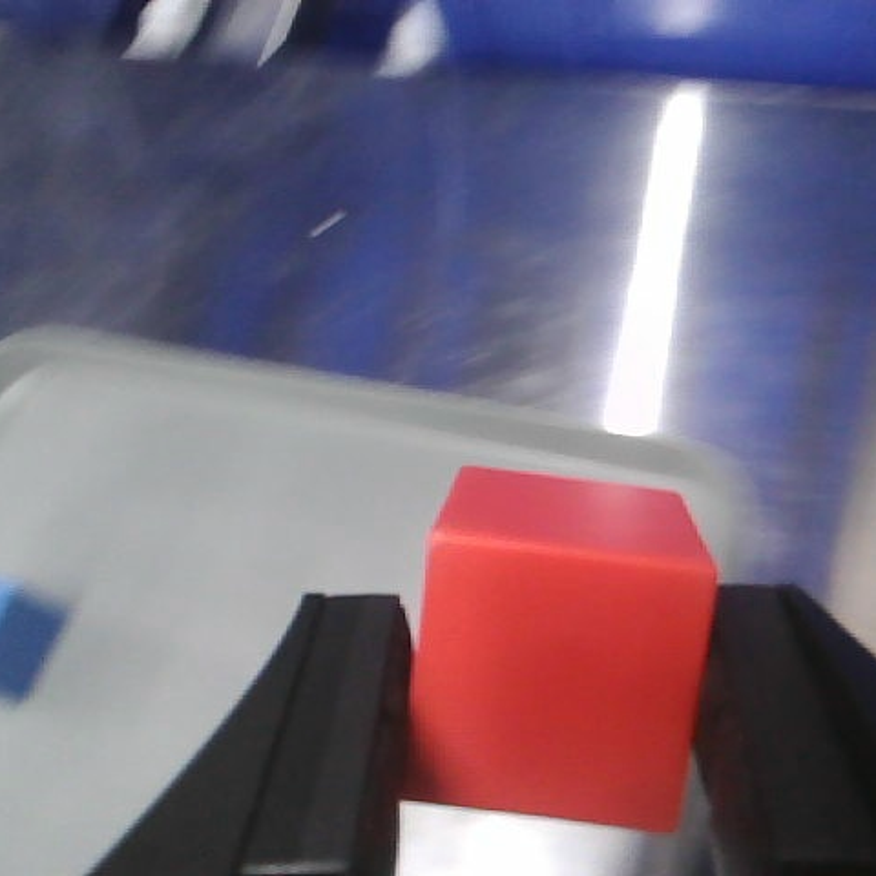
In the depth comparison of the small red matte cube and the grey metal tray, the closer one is the small red matte cube.
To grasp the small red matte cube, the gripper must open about 3.1 cm.
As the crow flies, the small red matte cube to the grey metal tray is 30.1 cm.
